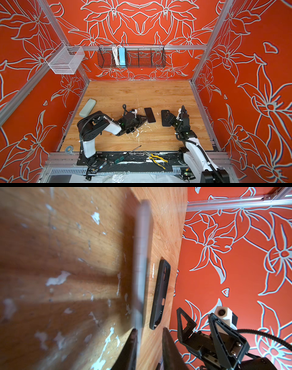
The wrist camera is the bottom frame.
Report fingertip-to-empty black phone case located at (160, 294) range. Use mm.
Answer:
150
